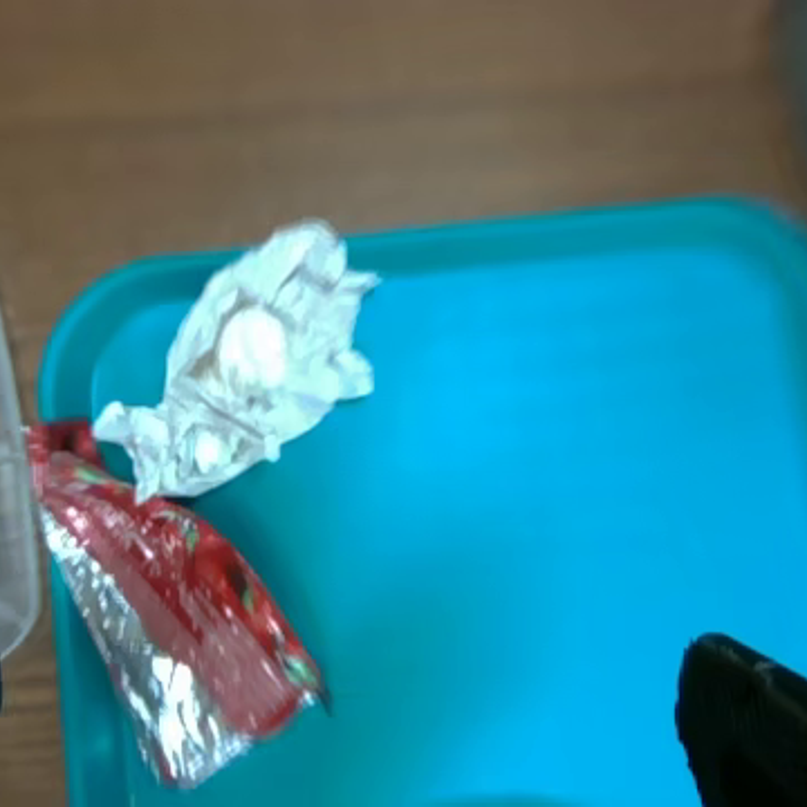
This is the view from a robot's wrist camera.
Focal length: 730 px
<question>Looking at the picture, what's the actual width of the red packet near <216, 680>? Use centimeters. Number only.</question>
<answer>5.2</answer>
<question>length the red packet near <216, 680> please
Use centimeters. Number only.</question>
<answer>12.7</answer>
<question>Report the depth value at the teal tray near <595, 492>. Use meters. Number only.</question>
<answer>0.281</answer>
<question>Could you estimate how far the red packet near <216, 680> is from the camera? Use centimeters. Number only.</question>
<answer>23.5</answer>
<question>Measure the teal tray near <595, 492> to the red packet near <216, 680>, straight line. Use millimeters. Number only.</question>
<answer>156</answer>
